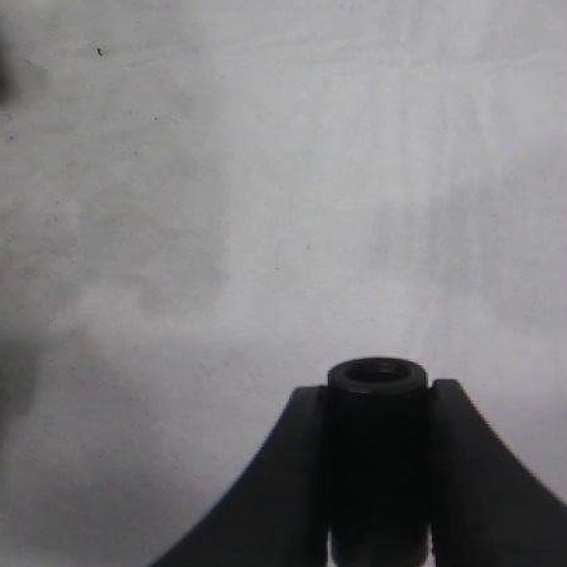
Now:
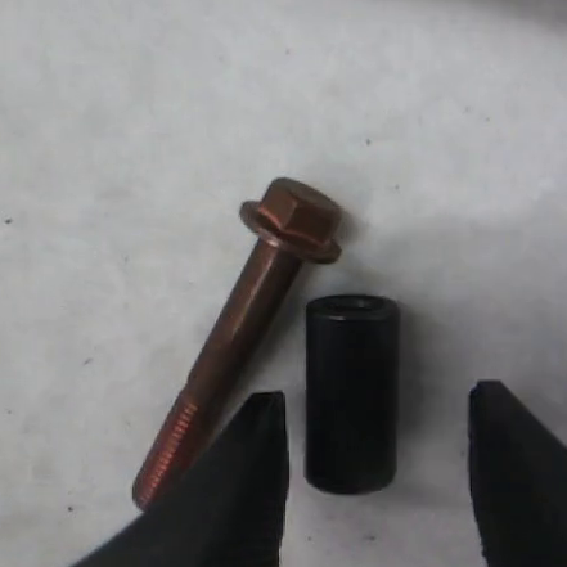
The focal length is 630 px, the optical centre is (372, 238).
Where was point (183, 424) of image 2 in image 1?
out of view
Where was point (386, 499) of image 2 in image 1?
[16, 103]
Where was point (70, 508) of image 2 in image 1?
out of view
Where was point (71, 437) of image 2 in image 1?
out of view
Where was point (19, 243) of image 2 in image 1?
out of view
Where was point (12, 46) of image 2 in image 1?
out of view
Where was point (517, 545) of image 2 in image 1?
on the gripper
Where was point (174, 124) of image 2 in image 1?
out of view
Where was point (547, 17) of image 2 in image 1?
out of view
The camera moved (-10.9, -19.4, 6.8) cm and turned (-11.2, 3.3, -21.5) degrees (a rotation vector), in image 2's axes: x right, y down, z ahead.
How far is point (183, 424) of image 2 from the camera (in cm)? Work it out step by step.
Same point in image 1: out of view, so can't triangulate
Depth: about 12.8 cm
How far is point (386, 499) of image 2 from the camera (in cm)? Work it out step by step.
Same point in image 1: (16, 103)
Lens distortion: small
With the camera's turn undone = (16, 103) rotated by (11.2, -3.3, 21.5) degrees = (42, -186)
Parallax in y = -186 - 499 = -685 px
Pixels from centre = -186 - 238 = -424 px
Depth = (focal length * move down - pixels from centre * move ahead) / parallax = (630 * (-19.4) - (-424) * 6.8) / (-685) = (-12222 - (-2883.2)) / (-685) = -9338.8 / (-685) = 13.6 cm
